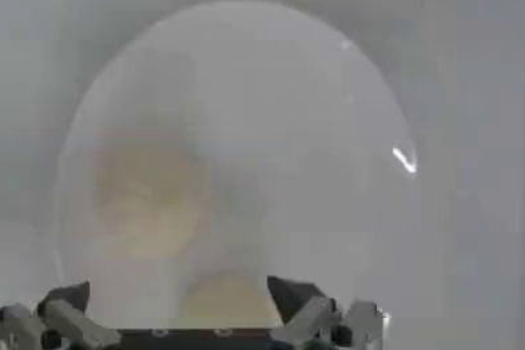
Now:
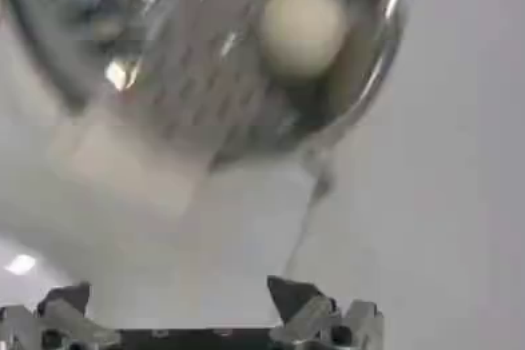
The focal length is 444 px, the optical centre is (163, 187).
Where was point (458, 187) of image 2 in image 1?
out of view
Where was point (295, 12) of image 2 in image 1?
out of view
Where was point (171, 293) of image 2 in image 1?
[441, 40]
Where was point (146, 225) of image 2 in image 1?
out of view
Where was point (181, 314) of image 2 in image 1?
[457, 61]
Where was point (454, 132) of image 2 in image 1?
out of view
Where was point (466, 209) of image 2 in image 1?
out of view
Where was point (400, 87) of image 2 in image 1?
out of view
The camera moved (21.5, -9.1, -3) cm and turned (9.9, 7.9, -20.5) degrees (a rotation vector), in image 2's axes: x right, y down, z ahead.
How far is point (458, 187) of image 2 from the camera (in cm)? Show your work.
Match in image 1: out of view, so can't triangulate
Depth ≈ 46.4 cm
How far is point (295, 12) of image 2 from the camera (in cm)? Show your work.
Match in image 1: out of view, so can't triangulate
Depth ≈ 35.8 cm
